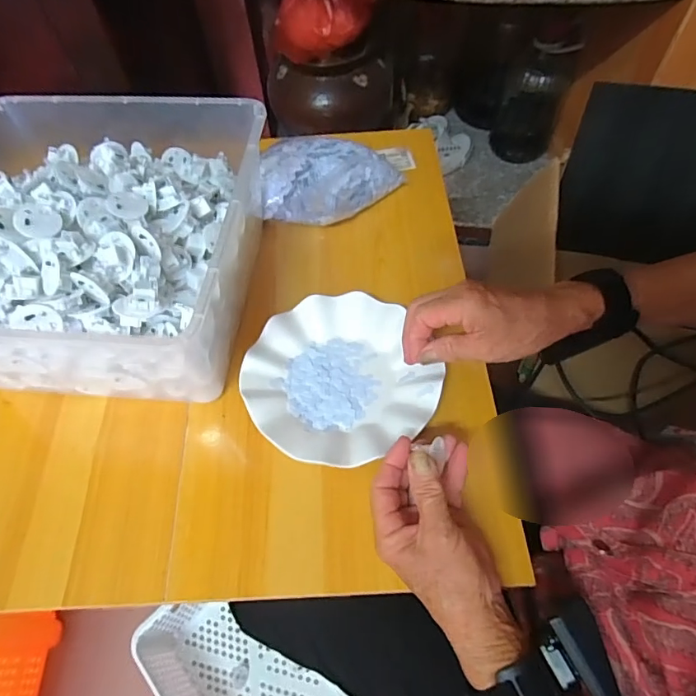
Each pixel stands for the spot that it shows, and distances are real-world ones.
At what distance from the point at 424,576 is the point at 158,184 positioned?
394mm

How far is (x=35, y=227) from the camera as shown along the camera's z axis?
37.4cm

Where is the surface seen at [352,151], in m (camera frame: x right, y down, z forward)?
(0.005, -0.233, 0.583)

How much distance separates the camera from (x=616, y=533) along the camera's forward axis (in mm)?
368

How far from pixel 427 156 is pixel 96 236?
0.44 m

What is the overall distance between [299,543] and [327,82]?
107.1cm

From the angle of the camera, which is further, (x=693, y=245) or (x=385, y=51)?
(x=385, y=51)

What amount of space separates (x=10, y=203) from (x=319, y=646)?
1.594 feet

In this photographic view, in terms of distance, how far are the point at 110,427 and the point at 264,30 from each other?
3.964 feet

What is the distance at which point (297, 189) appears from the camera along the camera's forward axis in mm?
570

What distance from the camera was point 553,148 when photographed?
1305 millimetres

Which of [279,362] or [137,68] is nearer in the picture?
[279,362]

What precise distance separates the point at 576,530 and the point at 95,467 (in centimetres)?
42.8

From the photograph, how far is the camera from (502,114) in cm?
135.7

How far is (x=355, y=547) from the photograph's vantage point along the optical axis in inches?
15.19

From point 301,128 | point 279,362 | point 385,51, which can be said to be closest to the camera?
point 279,362

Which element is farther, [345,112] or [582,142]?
[345,112]

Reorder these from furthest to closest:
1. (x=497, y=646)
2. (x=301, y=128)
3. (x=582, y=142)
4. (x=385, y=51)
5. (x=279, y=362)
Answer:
(x=385, y=51) > (x=301, y=128) > (x=582, y=142) > (x=279, y=362) > (x=497, y=646)

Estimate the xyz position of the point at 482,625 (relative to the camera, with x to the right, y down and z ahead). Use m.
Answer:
(0.089, 0.185, 0.302)

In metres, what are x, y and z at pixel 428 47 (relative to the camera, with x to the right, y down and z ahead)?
(0.205, -0.765, 1.269)

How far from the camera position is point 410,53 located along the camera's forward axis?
1.29m

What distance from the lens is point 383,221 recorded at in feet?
1.95

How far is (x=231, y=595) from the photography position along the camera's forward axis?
36.2 cm
